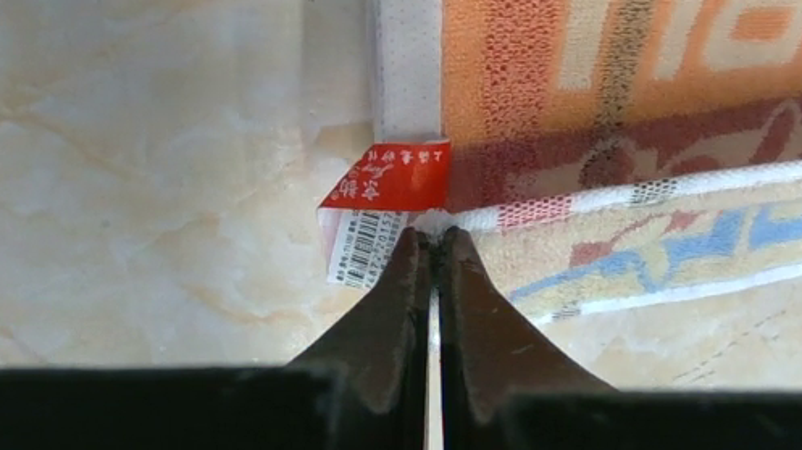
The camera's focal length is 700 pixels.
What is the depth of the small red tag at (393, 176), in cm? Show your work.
Real size: about 2.5 cm
Edges: (344, 176), (447, 176)
Size in pixels = 447 - 344 = 103 px
Depth = focal length * real size / size in pixels = 700 * 2.5 / 103 = 17.0 cm
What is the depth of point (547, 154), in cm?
19.0
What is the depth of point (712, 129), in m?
0.205
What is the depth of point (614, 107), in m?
0.195
